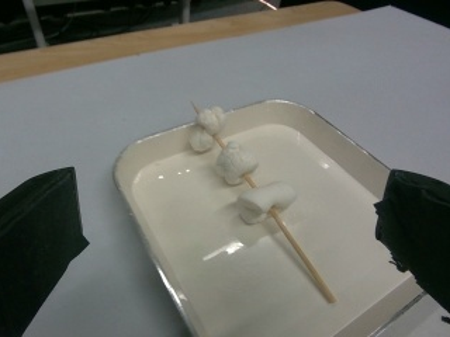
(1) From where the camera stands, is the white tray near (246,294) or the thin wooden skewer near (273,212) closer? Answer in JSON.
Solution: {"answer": "white tray"}
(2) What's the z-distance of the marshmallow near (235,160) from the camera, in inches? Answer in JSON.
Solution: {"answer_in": 7.2}
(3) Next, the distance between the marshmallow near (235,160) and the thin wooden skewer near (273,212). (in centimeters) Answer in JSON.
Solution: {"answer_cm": 3.7}
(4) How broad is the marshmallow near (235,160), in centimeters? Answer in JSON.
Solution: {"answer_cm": 2.0}
